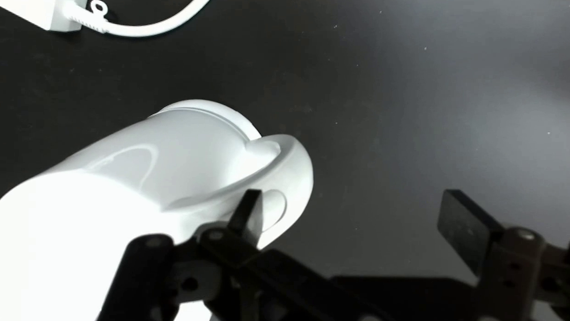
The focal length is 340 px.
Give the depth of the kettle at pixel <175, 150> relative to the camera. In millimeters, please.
Somewhere near 218mm.
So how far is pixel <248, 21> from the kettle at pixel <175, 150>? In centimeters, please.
Just about 13.8cm.
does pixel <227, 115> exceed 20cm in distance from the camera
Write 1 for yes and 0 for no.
1
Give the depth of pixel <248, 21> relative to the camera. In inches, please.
The camera is 11.4in from pixel <248, 21>.
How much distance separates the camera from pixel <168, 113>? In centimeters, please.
That's 28.6cm.
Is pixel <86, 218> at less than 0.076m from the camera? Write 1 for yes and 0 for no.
0
